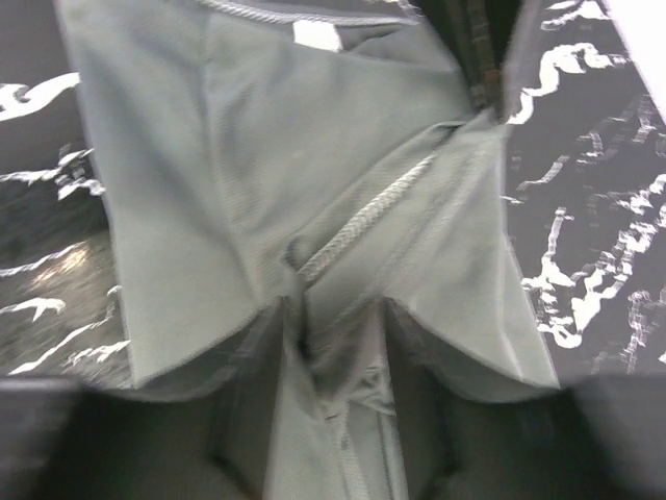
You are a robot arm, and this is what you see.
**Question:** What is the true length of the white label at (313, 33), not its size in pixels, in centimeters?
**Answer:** 2.6

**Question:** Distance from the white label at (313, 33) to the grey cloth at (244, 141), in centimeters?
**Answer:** 7.8

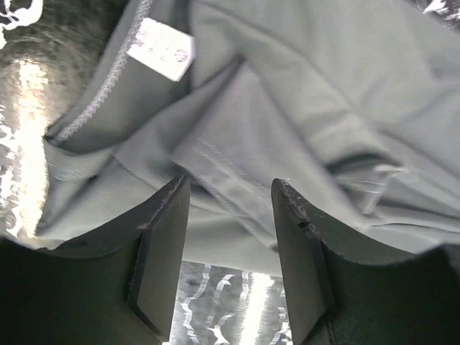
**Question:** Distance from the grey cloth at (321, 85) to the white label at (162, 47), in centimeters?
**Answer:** 10.3

